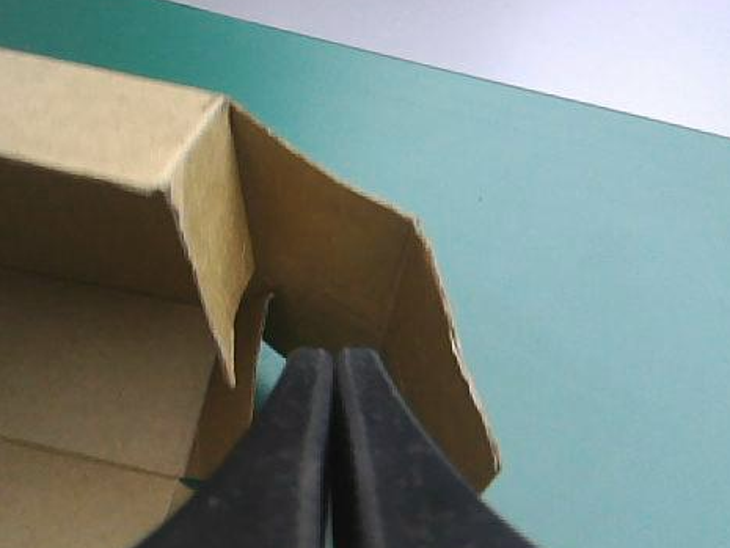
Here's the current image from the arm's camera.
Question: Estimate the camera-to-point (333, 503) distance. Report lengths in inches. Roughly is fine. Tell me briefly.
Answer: Estimated at 4 inches.

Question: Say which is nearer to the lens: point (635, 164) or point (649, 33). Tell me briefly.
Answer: Point (635, 164), it seems.

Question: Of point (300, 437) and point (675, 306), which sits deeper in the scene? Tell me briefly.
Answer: That's point (675, 306).

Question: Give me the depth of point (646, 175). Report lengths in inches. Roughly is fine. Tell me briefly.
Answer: It's about 26 inches away.

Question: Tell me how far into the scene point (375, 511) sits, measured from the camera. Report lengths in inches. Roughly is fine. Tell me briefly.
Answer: The depth is 3 inches.

